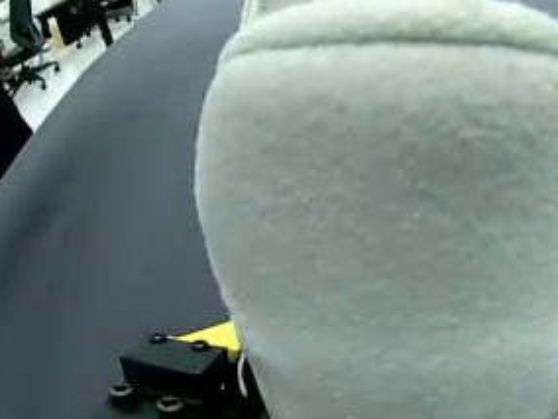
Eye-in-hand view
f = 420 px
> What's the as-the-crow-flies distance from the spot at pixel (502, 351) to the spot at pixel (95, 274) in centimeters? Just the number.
20.5
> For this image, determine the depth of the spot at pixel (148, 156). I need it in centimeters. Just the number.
27.4
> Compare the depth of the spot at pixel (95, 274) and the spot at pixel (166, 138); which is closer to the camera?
spot at pixel (95, 274)
